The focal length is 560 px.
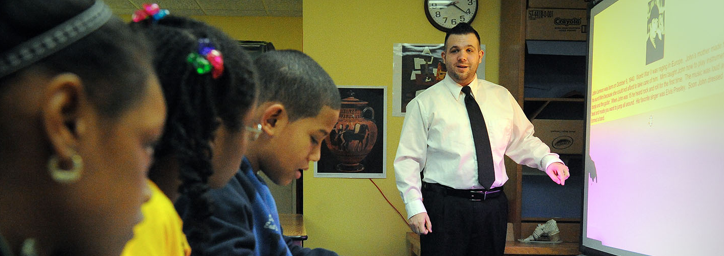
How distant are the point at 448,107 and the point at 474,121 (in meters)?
0.14

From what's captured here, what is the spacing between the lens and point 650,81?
1724mm

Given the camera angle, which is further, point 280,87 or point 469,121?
point 469,121

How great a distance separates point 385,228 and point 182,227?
264 cm

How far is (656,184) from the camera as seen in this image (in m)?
1.67

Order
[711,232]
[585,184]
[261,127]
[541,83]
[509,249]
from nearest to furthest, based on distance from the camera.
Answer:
[261,127] < [711,232] < [585,184] < [509,249] < [541,83]

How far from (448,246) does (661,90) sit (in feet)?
3.49

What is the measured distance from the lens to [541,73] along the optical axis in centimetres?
328

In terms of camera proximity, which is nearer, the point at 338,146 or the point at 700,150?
the point at 700,150

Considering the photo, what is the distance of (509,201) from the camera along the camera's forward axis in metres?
3.14

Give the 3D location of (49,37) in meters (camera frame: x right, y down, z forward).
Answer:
(-0.20, -0.06, 0.35)

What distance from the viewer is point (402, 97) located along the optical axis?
3.41 meters

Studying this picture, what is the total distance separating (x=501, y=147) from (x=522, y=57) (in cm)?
75

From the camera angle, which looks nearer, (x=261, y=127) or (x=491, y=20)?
(x=261, y=127)

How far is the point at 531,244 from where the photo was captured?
9.19 feet

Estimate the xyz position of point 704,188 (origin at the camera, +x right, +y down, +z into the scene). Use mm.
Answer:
(878, 156, 1430)

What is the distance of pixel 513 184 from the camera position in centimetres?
311

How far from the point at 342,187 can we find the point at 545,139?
1.22 metres

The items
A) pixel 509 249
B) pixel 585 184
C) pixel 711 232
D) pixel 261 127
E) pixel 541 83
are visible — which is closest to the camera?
pixel 261 127

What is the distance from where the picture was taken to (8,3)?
0.36 meters

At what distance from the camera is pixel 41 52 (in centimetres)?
35

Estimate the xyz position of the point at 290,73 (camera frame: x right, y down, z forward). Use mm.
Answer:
(-152, -115, 1185)

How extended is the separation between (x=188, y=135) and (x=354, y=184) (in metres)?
2.80
